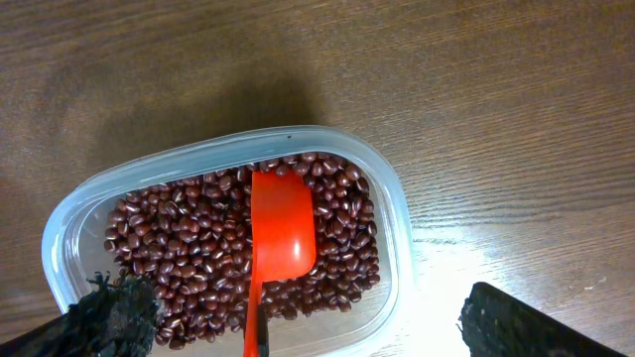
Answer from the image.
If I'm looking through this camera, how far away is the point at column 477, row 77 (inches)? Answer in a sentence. From the viewpoint of this photo, the point at column 477, row 77 is 7.8 in away.
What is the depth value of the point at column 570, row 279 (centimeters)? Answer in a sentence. From the lens, the point at column 570, row 279 is about 23.8 cm away.
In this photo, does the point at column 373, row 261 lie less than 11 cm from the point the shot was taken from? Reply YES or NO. NO
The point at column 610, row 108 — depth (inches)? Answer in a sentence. The distance between the lens and the point at column 610, row 108 is 8.2 in.
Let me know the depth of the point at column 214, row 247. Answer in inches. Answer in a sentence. The range from the camera to the point at column 214, row 247 is 6.5 in.
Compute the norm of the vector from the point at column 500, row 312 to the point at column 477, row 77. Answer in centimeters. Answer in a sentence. distance from the point at column 500, row 312 to the point at column 477, row 77 is roughly 16.4 cm
